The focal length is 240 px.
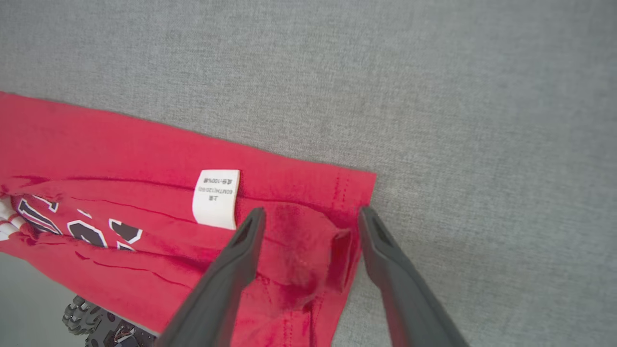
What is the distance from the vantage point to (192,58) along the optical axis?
13.2 centimetres

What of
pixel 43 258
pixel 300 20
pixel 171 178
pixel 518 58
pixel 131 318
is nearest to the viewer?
pixel 518 58

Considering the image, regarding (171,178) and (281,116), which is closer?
(281,116)

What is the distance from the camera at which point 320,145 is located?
0.116 m

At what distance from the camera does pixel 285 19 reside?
118 mm

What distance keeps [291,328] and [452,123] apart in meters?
0.127

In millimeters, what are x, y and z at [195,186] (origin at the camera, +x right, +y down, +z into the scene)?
(-64, -4, 135)

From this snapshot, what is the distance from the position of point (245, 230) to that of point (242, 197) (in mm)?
39

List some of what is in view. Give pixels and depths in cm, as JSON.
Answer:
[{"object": "white label", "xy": [216, 197], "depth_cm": 12.1}]

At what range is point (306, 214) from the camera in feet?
0.379

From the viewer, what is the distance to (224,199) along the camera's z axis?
0.395 ft

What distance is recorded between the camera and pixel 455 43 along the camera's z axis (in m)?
0.100

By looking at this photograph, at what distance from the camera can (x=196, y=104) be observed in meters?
0.133

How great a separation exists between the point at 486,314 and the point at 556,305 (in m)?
0.029

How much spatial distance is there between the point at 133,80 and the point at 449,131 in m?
0.180

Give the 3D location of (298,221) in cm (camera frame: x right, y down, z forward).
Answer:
(-0.5, 1.4, 11.6)

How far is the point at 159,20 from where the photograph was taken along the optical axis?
0.138 metres

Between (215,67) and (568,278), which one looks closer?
(568,278)
